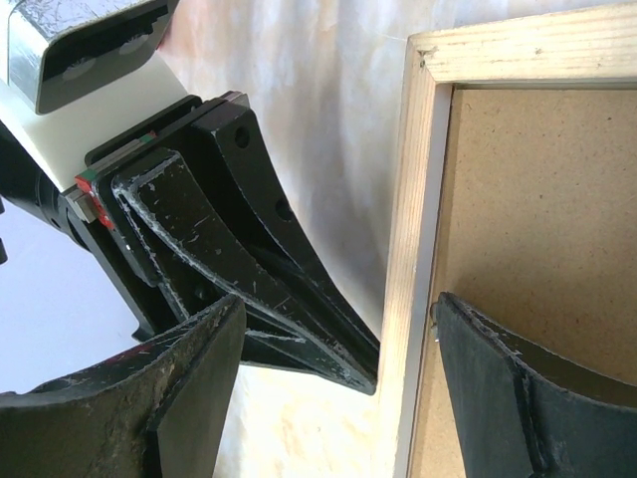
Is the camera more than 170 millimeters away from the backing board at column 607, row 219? No.
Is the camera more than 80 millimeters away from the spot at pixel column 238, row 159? Yes.
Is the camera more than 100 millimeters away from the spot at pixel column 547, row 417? No.
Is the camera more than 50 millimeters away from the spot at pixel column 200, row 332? Yes.
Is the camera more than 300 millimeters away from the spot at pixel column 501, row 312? No.
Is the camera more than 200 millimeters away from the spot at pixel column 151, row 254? No.
